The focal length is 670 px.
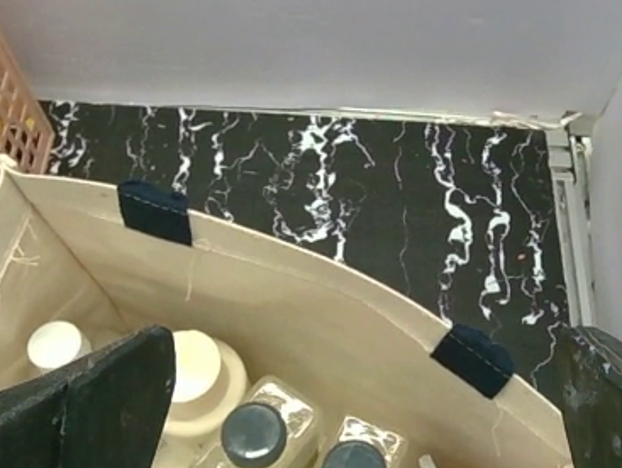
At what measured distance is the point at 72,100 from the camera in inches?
29.21

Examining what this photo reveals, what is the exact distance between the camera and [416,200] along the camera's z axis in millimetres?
662

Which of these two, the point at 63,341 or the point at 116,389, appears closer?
the point at 116,389

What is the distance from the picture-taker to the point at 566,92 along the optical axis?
2.252 ft

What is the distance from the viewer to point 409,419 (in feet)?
1.282

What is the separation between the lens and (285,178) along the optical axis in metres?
0.681

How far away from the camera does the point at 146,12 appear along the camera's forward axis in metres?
0.660

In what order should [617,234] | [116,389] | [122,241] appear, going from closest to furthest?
[116,389], [122,241], [617,234]

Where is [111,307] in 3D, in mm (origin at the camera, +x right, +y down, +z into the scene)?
(-135, 51, 475)

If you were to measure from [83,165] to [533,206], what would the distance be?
45.0cm

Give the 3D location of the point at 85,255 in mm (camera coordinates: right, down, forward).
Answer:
(-131, 13, 412)

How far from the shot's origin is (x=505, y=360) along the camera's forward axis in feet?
1.020

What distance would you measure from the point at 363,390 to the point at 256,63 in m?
0.408

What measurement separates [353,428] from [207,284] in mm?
118

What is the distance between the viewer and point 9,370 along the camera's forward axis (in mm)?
403

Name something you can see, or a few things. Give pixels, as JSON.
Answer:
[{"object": "clear grey-capped bottle", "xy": [253, 438]}]

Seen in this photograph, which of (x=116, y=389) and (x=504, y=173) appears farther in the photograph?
(x=504, y=173)

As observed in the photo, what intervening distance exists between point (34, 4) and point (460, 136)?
1.412 feet
